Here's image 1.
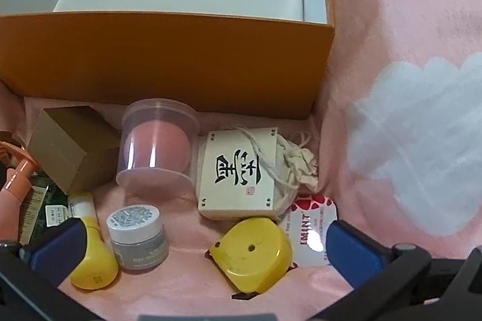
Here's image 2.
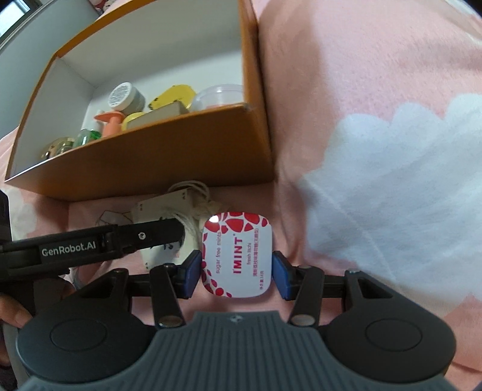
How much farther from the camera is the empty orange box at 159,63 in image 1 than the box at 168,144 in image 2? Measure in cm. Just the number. 15.0
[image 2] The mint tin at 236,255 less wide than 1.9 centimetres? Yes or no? No.
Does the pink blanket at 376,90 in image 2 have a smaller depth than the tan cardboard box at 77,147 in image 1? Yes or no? Yes.
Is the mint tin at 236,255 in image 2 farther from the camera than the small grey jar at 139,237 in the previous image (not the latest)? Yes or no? No.
